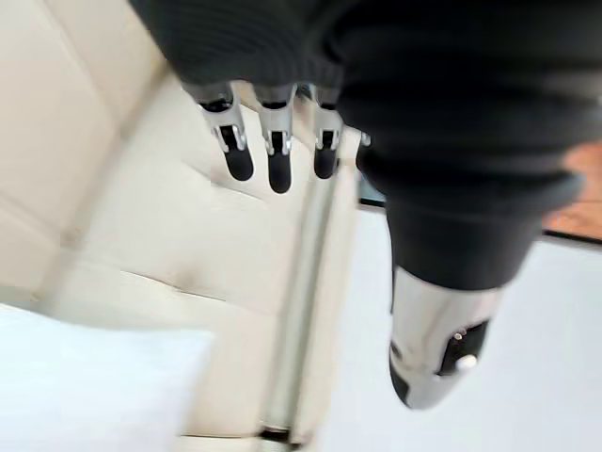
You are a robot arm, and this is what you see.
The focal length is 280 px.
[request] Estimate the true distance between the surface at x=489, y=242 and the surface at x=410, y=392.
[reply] 2 inches
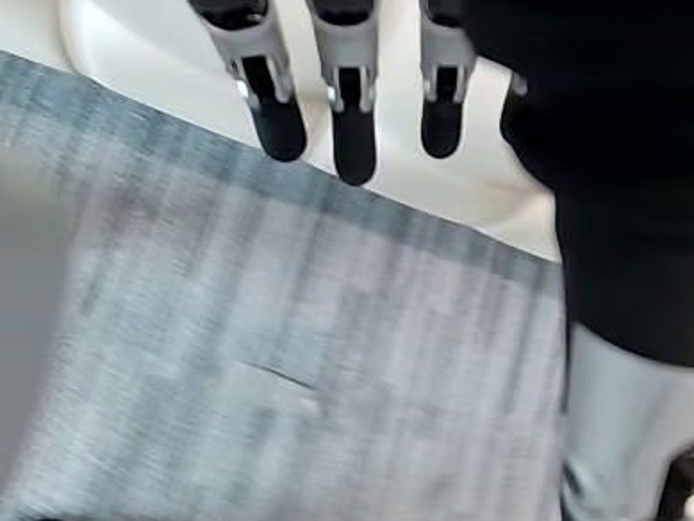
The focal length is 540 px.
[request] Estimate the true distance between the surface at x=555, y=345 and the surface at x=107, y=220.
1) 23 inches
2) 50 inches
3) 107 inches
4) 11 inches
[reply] 1
